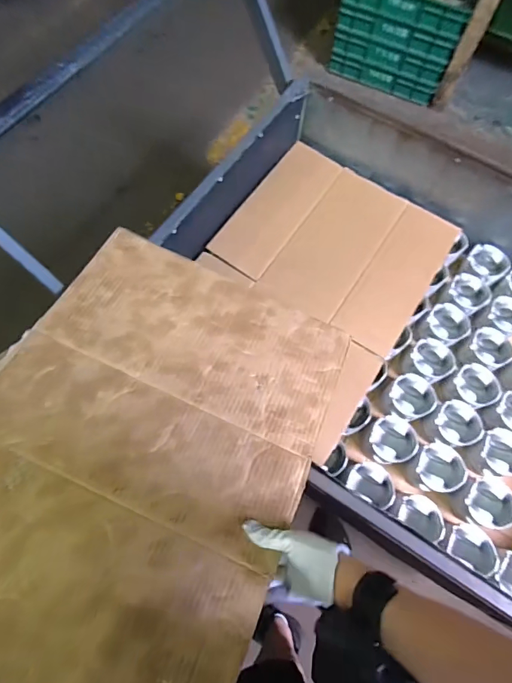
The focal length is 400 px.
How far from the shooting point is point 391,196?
1.006m

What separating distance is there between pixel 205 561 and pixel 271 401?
0.248 m

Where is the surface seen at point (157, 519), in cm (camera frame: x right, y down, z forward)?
(-12.9, 23.4, 52.8)

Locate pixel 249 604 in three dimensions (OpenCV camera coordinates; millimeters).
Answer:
(-9, 330, 504)

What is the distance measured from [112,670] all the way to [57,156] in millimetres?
1817

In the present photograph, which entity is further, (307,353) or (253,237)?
(253,237)

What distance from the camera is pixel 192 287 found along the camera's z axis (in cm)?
71.7

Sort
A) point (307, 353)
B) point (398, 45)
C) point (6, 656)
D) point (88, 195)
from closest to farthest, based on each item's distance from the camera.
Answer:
point (6, 656) < point (307, 353) < point (398, 45) < point (88, 195)

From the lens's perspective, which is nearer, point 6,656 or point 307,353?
point 6,656

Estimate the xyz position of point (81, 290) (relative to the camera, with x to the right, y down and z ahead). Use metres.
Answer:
(-0.300, -0.088, 0.688)

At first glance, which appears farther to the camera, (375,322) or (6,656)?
(375,322)

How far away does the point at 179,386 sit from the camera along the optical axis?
0.631 m

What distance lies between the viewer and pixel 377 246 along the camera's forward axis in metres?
0.971

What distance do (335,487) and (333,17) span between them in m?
2.147

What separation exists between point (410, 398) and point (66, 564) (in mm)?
710

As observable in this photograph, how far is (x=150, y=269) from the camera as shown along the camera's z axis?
72.6 cm

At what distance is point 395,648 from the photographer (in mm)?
392

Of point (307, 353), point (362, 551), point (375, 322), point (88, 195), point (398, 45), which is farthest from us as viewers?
point (88, 195)

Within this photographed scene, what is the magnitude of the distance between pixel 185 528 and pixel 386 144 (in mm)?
922

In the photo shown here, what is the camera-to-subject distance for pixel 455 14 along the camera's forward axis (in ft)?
4.825

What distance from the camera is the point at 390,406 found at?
0.856 meters

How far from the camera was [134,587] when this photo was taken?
0.491 meters

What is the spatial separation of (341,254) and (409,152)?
0.906 ft
